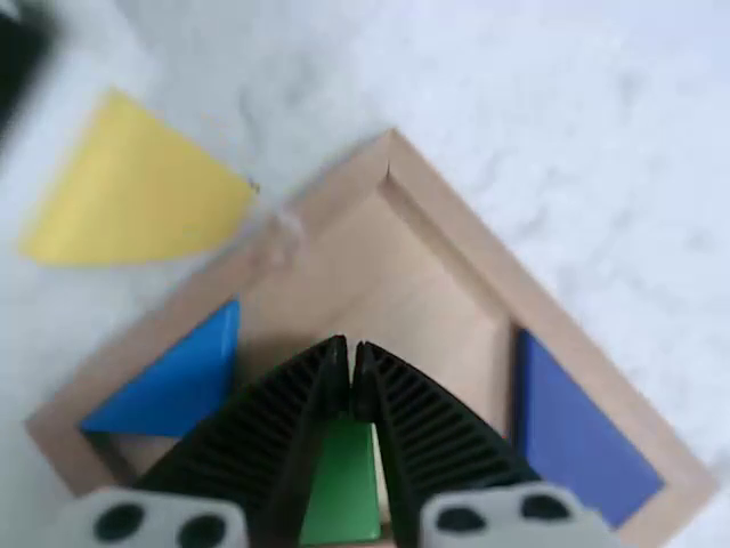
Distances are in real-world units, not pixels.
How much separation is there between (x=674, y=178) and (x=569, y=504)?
113mm

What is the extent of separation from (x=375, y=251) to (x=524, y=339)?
0.154ft

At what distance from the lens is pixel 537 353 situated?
0.137 m

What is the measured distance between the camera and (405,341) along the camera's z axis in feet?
0.464

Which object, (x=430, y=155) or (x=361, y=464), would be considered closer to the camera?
(x=361, y=464)

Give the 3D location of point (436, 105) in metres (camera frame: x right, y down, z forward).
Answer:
(0.018, -0.049, 0.151)

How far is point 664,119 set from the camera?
153mm

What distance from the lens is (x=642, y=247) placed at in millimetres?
148

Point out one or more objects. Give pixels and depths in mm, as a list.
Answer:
- wooden tray (456,234): 144 mm
- light blue triangle (172,383): 133 mm

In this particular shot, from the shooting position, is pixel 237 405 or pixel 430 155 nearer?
pixel 237 405

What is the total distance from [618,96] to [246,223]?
11.5cm

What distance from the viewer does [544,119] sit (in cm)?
15.1

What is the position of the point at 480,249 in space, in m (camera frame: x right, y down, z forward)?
(0.029, -0.007, 0.143)

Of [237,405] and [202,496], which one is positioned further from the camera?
[237,405]

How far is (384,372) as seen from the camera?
0.386 ft

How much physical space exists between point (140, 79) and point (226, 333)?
0.078 meters

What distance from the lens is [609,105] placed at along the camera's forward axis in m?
0.153

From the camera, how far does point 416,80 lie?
0.151m
